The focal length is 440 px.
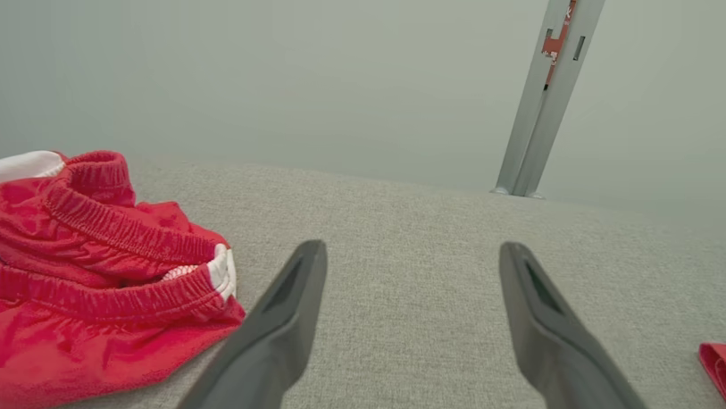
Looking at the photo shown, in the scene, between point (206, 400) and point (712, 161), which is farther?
point (712, 161)

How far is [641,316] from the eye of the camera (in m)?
0.275

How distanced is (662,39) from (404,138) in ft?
1.357

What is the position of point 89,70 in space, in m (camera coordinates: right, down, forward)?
(-0.421, -0.206, 0.712)

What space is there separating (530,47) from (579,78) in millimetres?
94

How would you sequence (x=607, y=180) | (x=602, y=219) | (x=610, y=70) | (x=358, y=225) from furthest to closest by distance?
(x=607, y=180) > (x=610, y=70) > (x=602, y=219) > (x=358, y=225)

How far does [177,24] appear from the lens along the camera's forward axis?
2.195 ft

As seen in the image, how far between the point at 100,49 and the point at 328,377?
0.688 m

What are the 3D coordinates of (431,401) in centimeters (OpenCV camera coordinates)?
(3.5, 9.8, 20.9)

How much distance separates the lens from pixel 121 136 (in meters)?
0.760

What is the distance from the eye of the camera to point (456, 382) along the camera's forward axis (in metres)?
0.219

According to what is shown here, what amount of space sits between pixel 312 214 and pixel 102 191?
5.72 inches

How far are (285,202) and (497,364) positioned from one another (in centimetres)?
21.7

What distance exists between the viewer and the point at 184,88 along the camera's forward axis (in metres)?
0.714

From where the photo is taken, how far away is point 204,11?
65.7 cm

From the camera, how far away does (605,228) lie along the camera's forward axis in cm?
38.9

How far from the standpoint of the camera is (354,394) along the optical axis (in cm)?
21.1

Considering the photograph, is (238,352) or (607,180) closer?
(238,352)

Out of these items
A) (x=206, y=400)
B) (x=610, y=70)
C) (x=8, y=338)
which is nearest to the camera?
(x=206, y=400)

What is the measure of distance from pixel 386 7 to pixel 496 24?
160 mm

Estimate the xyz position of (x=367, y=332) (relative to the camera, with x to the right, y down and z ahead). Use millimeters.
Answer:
(3, 73, 245)

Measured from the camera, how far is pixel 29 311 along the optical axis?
22.7 cm

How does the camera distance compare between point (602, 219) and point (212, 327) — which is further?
point (602, 219)
